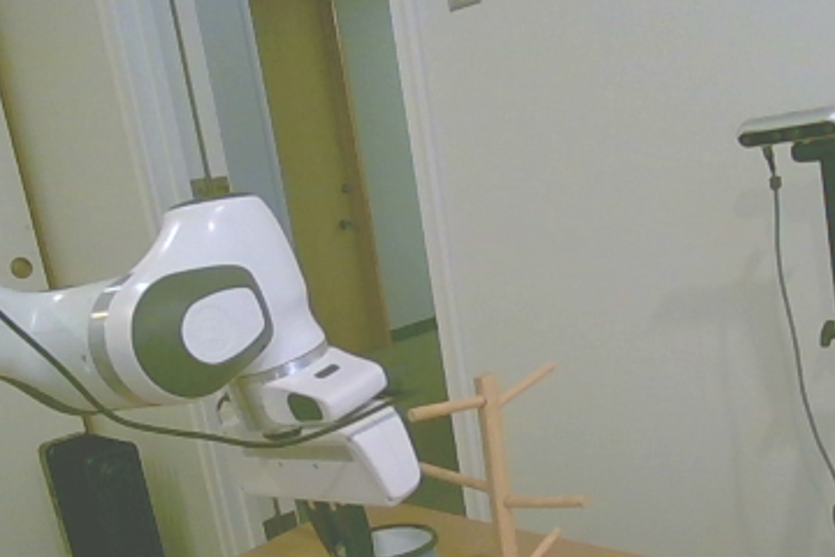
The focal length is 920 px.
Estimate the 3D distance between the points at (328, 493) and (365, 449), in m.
0.083
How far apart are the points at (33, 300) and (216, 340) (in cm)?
14.6
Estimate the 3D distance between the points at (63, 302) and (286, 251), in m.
0.159
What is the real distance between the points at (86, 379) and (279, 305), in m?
0.142
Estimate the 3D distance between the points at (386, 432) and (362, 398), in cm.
3.2
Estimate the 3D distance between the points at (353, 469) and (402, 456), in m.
0.040
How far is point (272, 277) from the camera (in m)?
0.677
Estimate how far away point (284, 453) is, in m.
0.757
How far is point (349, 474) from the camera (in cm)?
71.2
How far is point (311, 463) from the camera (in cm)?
73.5
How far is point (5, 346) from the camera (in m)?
0.625
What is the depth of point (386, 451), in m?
0.689
